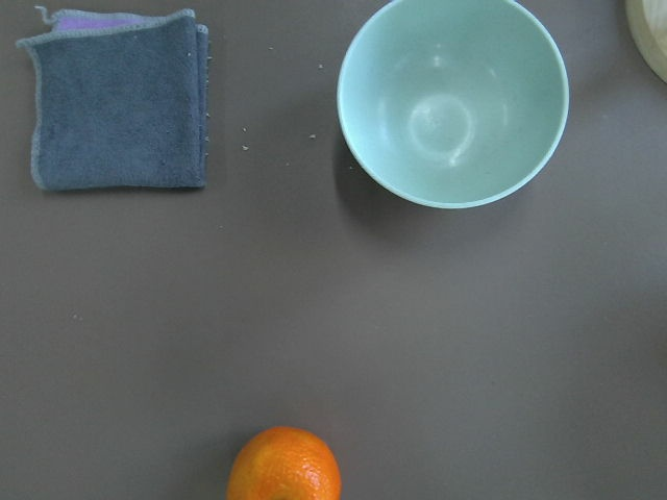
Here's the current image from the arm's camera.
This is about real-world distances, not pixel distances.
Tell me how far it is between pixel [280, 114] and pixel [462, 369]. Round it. 22 cm.
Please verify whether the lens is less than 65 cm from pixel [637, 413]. Yes.
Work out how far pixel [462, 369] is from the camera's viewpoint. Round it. 33 cm.
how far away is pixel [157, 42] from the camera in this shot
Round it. 35 cm.
